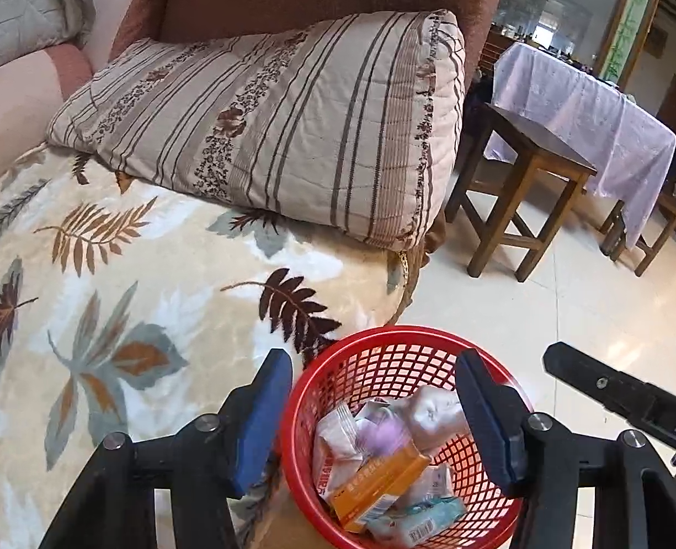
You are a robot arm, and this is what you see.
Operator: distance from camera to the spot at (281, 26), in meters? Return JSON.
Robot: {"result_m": 0.484}
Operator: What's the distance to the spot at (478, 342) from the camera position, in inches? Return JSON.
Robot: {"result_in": 33.7}
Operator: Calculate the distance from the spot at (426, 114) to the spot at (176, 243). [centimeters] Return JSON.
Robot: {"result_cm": 30.0}
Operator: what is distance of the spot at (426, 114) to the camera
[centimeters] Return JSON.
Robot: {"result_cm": 32.1}
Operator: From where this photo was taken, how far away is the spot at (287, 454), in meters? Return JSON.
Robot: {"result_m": 0.204}
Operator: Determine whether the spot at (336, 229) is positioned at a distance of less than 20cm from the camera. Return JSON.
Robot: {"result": false}
